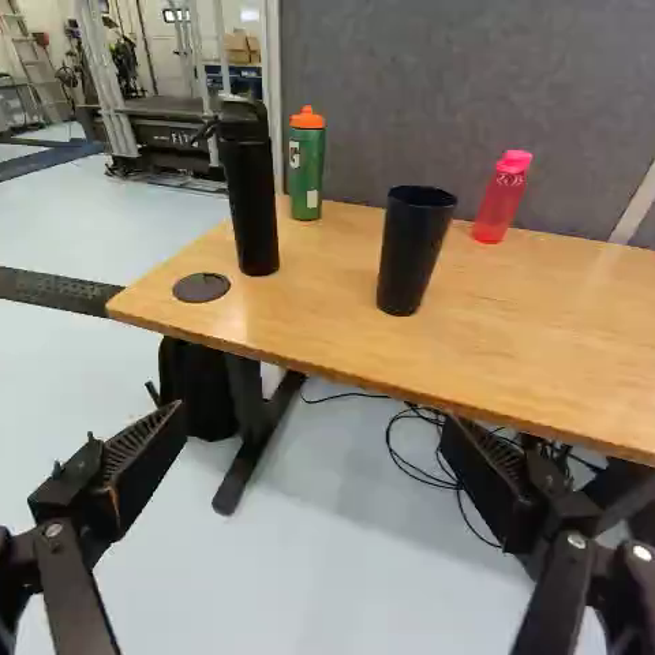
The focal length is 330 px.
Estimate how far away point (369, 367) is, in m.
0.41
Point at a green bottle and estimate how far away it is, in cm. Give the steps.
Pixel: (307, 176)
Opposite edges: (288, 162), (324, 164)
Span in pixels = √((324 - 288)² + (164 - 162)²) = 36 px
Actual span ≈ 7.5 cm
Distance = focal length · actual span / span in pixels = 330 · 7.5 / 36 = 68.8 cm
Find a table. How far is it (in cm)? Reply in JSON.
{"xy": [575, 294], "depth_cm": 54.9}
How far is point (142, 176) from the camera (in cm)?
322.1
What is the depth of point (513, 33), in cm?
59.5
